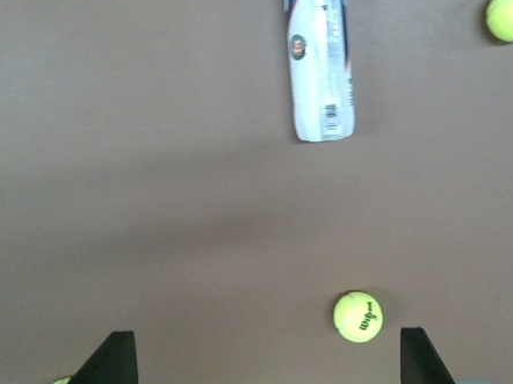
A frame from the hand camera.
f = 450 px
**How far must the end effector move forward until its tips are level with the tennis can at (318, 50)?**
15.2 inches

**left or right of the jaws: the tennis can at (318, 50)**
Right

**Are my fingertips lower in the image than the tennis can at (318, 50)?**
Yes

